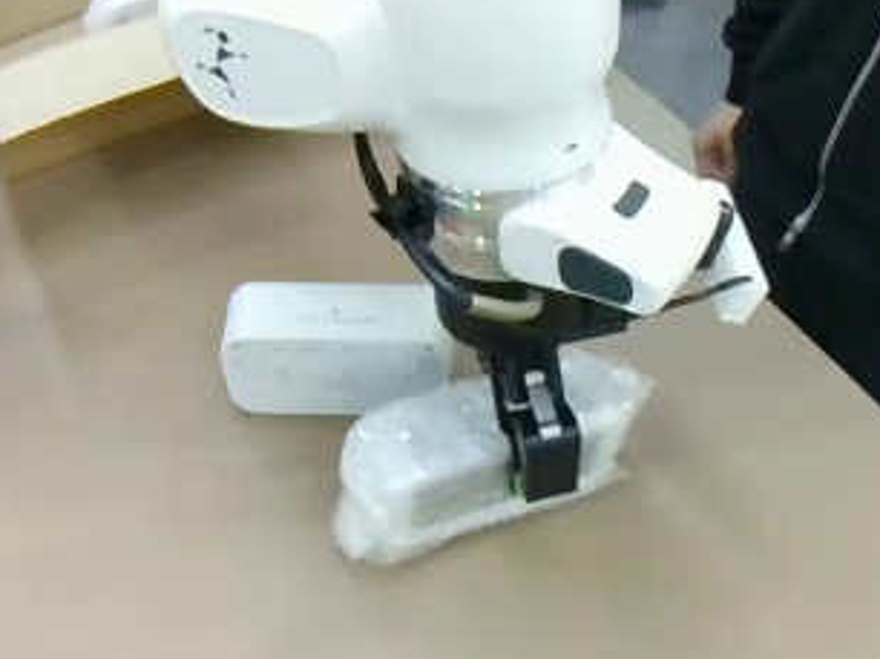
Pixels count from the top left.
The maximum extent of the white block at [312, 349] is roughly 5.2 inches.
From the lens, the white block at [312, 349] is about 22.7 inches away.
The estimated width of the white block at [312, 349] is 3.0 inches.
